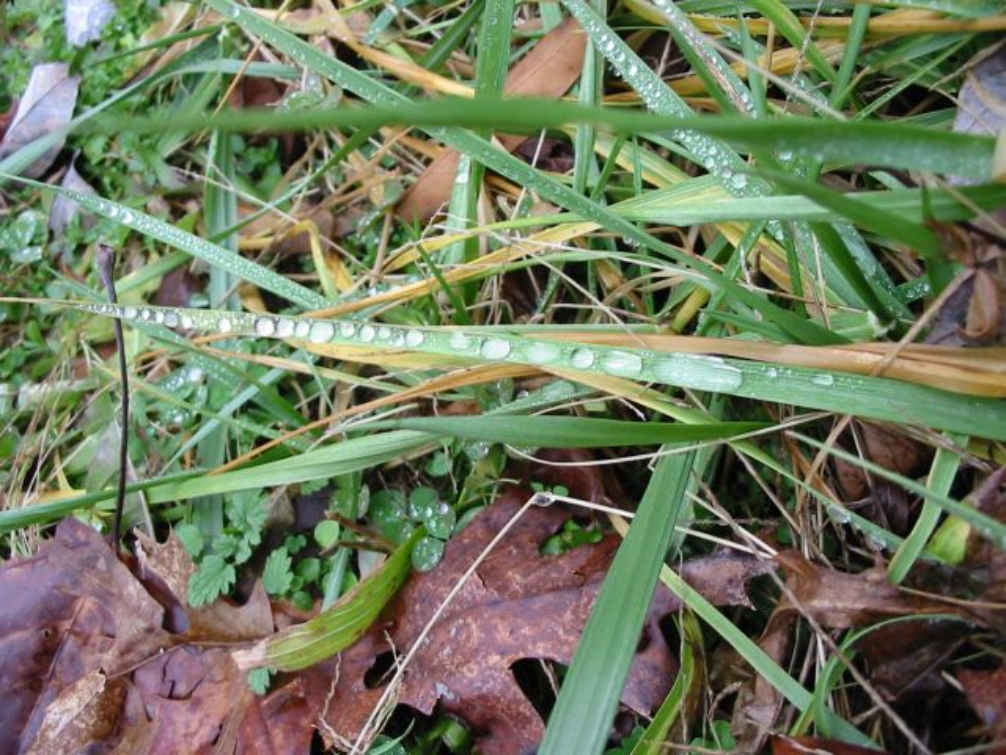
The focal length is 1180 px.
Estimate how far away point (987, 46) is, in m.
0.233
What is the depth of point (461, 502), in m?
0.262
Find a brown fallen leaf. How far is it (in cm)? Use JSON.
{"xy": [519, 84], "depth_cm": 29.0}
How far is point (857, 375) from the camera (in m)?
0.217
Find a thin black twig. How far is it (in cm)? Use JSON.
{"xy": [123, 376], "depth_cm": 26.8}
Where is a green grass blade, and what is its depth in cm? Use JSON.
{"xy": [571, 431], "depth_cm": 22.1}
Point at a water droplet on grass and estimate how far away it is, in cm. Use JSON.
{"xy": [697, 371], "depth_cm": 22.6}
